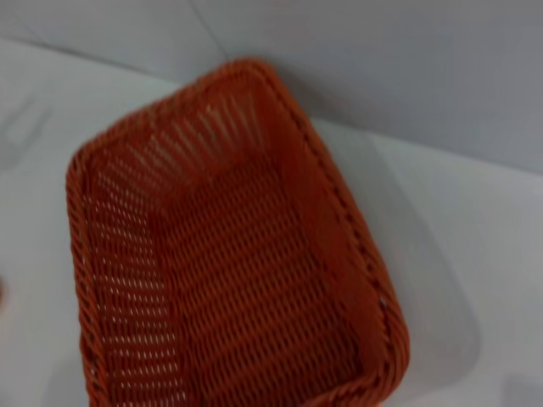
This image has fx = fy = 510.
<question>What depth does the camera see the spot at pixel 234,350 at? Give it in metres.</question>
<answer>0.410</answer>
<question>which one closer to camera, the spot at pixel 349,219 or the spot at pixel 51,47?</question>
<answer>spot at pixel 349,219</answer>
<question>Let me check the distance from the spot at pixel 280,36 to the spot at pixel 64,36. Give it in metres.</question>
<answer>0.370</answer>
